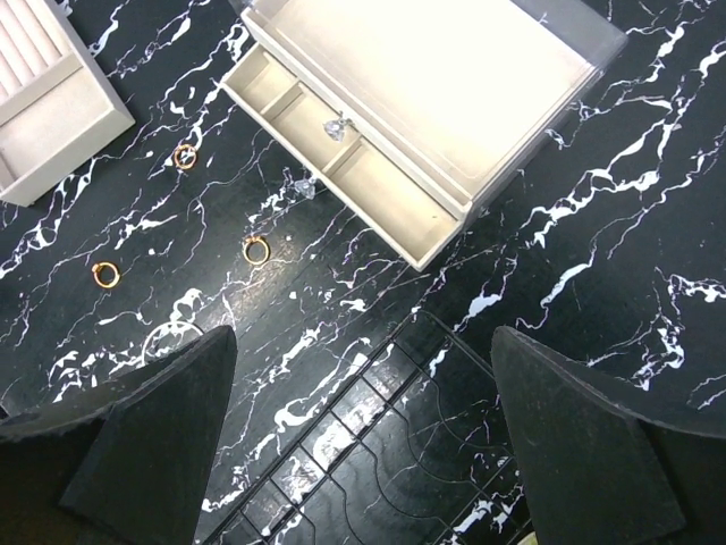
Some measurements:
Query: how far left-right is the drawer box at column 452, row 87 relative to the hand
[m]
Result: 0.062 meters right
Query: How far in the gripper's pointing direction does the drawer box at column 452, row 87 lie beyond the fingertips? [m]
Result: 0.222 meters
